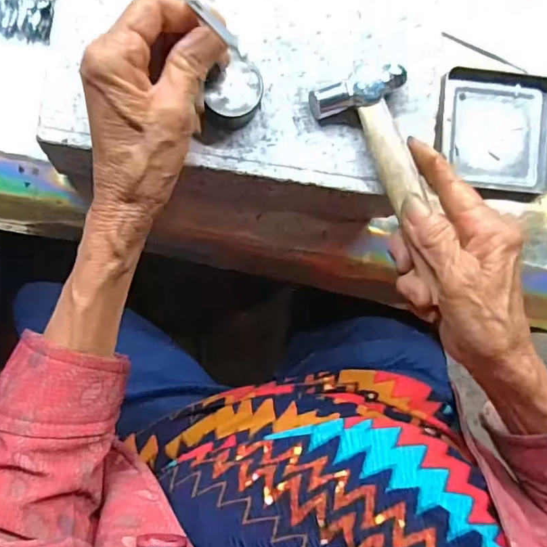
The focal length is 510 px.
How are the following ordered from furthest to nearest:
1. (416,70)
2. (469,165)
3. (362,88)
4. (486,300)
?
1. (469,165)
2. (416,70)
3. (362,88)
4. (486,300)

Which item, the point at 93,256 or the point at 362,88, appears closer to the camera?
the point at 93,256

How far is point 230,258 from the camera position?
44.3cm

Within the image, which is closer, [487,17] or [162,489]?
[162,489]

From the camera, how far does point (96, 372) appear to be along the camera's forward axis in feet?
0.89

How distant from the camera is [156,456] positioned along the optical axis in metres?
0.37

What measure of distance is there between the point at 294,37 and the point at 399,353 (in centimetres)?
26.8

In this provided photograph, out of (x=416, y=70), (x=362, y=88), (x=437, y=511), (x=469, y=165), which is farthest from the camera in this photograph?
(x=469, y=165)

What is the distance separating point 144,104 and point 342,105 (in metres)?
0.13

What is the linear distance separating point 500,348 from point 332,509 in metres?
0.13

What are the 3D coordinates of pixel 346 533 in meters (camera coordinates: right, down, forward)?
(0.037, 0.132, 0.253)

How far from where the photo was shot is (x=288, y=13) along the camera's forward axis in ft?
1.10

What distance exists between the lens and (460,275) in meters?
0.28

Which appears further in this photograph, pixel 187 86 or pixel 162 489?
pixel 162 489

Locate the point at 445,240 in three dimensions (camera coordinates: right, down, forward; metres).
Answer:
(0.097, -0.018, 0.298)

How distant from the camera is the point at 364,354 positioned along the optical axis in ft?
1.48

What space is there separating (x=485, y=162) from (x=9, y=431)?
407mm

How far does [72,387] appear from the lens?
0.865 feet

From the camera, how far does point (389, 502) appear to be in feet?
0.86

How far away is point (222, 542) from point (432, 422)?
23.1cm

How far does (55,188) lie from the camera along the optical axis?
1.251ft

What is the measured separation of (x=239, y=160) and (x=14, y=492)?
228mm

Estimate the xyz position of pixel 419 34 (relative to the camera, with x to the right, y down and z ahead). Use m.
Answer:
(0.097, -0.159, 0.360)
